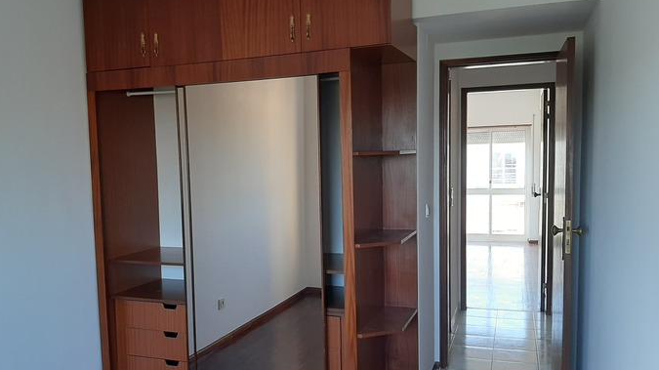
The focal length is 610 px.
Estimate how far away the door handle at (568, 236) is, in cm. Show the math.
Edges: (581, 226), (563, 253)
True span: about 17.2 cm
Apparent span = sqrt((581 - 563)^2 + (253 - 226)^2) = 32 px
Depth = focal length * true span / apparent span = 610 * 17.2 / 32 = 327.9 cm
